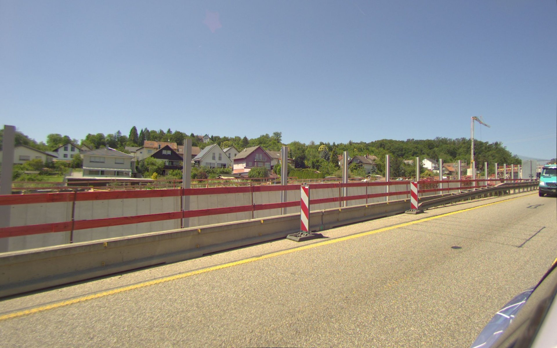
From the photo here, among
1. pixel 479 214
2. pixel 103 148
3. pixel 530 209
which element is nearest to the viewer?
pixel 479 214

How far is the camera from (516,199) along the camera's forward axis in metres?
16.7

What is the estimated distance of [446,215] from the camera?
1052 centimetres

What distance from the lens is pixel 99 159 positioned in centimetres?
6632

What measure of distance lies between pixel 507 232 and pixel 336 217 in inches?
169

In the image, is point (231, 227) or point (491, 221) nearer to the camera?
point (491, 221)

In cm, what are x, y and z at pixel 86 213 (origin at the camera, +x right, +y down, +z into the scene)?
(-1757, 381, 2691)

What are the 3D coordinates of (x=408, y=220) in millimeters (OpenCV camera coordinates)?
(4253, 1523, 9177)

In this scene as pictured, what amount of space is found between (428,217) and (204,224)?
2775 cm

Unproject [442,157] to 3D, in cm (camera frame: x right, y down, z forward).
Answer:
(1579, -119, 2713)

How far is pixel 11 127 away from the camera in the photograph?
25.3 feet

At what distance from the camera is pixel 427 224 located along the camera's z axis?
8492 mm

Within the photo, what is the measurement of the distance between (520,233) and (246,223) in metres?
32.0

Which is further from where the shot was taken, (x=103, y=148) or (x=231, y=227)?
(x=103, y=148)

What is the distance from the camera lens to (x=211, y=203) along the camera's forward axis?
3487 cm

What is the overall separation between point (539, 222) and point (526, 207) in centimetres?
532

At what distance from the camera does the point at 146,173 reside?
2570 inches

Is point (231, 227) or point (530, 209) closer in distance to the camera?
point (530, 209)

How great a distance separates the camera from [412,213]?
10879 millimetres

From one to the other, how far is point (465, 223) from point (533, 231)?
1.53 metres

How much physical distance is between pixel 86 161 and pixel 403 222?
239 ft

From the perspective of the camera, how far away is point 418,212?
11.0 meters

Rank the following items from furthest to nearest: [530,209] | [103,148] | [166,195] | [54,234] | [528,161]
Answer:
1. [103,148]
2. [528,161]
3. [54,234]
4. [530,209]
5. [166,195]
